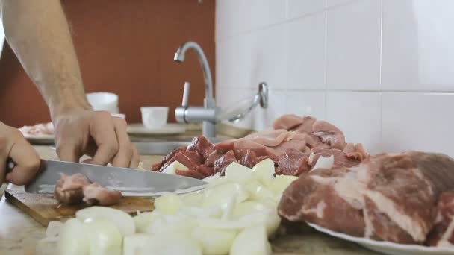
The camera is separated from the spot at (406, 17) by 134.6 centimetres.
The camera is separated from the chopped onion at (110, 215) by 99.9 centimetres.
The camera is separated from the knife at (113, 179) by 119.9 centimetres.
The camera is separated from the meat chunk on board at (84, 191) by 113.1 centimetres.
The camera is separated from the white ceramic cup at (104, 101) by 240.8 centimetres.
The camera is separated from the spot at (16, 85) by 253.9 centimetres.
